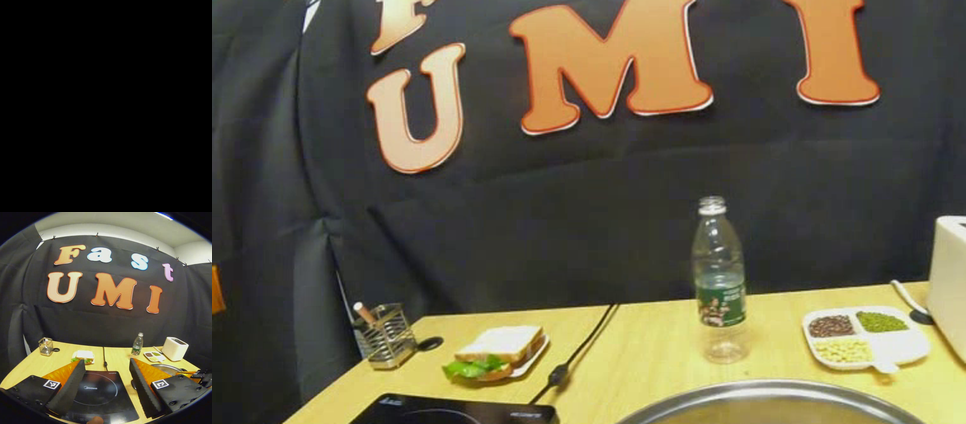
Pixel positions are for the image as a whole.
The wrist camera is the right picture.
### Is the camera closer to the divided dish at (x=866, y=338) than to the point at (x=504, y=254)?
Yes.

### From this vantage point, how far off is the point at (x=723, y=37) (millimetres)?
Approx. 653mm.

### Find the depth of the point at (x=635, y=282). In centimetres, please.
Approx. 78cm.

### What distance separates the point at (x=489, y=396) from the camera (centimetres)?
Approx. 48cm.

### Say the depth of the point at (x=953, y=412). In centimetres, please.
Approx. 23cm.

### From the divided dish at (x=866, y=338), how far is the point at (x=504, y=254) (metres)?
Approx. 0.70m.

